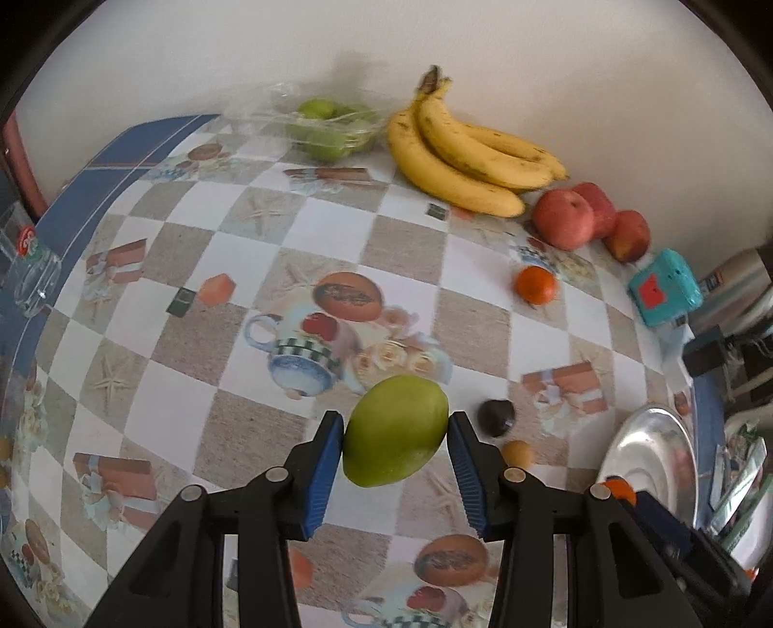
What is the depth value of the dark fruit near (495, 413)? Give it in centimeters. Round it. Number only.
18

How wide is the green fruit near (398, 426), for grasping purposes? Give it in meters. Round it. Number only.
0.04

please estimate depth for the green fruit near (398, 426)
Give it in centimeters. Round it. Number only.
11

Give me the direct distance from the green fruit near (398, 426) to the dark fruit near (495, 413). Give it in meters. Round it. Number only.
0.10

